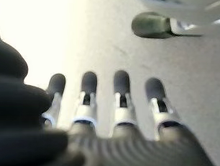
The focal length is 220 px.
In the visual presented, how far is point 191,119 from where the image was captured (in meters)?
0.609

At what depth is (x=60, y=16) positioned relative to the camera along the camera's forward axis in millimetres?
623

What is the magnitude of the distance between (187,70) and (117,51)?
188 millimetres

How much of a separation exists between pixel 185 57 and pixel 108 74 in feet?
0.670

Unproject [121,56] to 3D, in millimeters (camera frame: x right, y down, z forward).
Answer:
(30, -74, 618)

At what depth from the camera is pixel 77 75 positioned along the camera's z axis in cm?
63.4

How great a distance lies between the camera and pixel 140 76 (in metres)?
0.617

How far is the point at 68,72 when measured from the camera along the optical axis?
2.081ft

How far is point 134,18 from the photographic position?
606 mm

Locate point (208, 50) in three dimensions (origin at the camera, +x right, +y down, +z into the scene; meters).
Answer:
(0.245, -0.083, 0.591)

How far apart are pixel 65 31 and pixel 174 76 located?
32.4 centimetres

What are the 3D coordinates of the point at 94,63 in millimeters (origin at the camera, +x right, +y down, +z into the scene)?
(-45, -57, 627)

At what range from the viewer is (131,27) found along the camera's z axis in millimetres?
609

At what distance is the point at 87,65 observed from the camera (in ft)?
2.063

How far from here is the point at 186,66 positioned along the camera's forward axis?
0.601 meters
